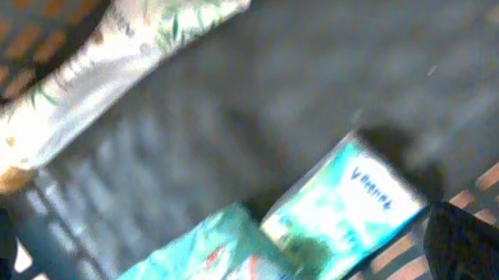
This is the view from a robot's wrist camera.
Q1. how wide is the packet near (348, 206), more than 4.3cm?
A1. Yes.

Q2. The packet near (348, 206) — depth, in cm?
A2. Approx. 23.0cm.

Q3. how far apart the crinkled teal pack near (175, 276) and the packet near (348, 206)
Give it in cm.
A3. Approx. 11.1cm.

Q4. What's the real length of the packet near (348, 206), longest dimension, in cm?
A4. Approx. 7.9cm.

